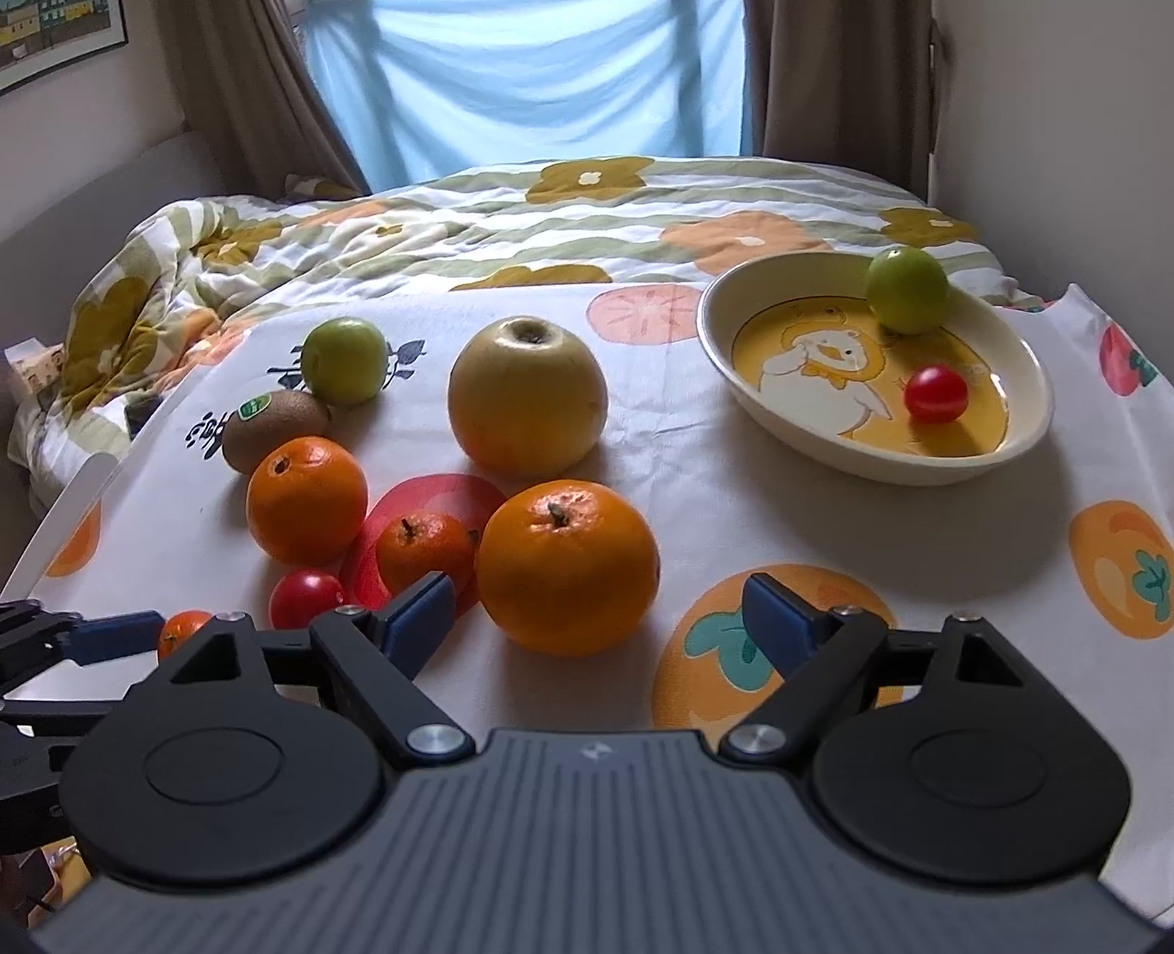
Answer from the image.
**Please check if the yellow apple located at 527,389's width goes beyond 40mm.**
Yep.

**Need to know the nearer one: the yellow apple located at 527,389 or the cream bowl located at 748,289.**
yellow apple

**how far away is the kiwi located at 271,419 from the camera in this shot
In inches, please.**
9.6

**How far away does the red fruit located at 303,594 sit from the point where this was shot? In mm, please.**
177

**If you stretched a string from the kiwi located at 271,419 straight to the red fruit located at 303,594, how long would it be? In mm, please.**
111

